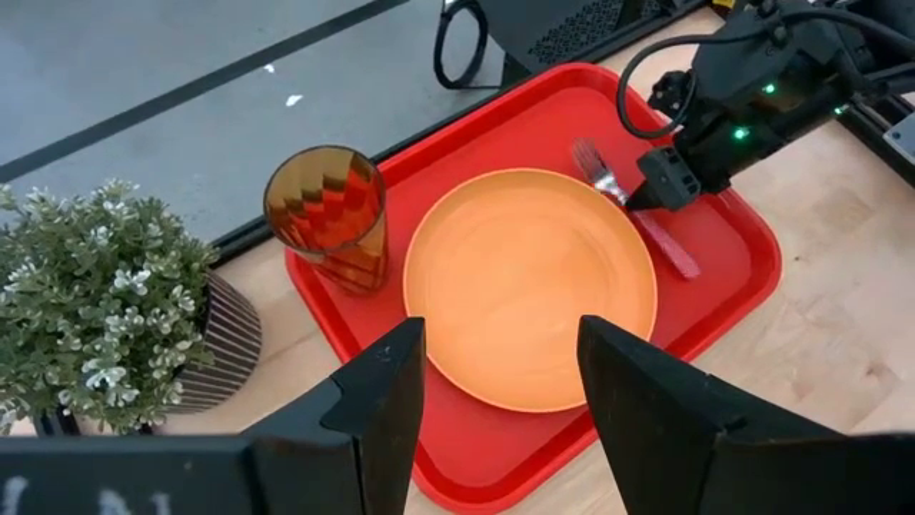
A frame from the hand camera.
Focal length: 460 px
### If something were placed exactly halfway between the amber cup and the potted plant, would it appear to the left of the amber cup?
yes

### Would the potted plant be in the half of this photo touching the neighbouring image if the neighbour went on the left?
yes

### If the gripper's shell got scuffed by the amber cup, which side, left or right in the camera's view, would the scuff least likely be on?
right

